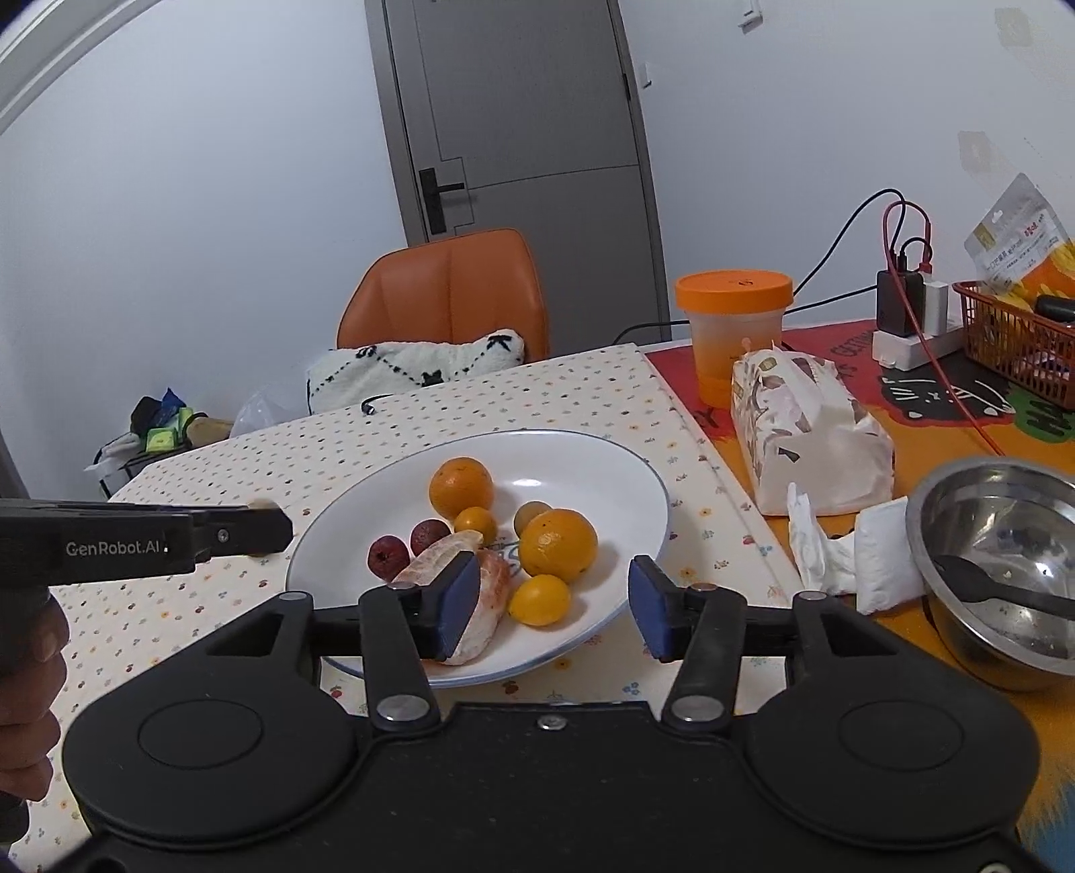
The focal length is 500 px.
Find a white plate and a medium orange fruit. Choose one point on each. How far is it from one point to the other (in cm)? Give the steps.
White plate: at (595, 477), depth ≈ 30.0 cm
Medium orange fruit: at (461, 486), depth ≈ 29.5 cm
Difference in the image plane ≈ 8.0 cm
Depth difference = 30.0 − 29.5 = 0.5 cm
Distance = √(difference in the image plane² + depth difference²) = √(8.0² + 0.5²) = 8.0 cm
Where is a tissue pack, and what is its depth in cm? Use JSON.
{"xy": [804, 432], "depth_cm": 25.2}
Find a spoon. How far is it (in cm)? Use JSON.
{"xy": [961, 574], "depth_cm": 17.6}
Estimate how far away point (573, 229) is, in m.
1.664
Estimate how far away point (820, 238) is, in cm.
82.7
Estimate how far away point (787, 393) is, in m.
0.272
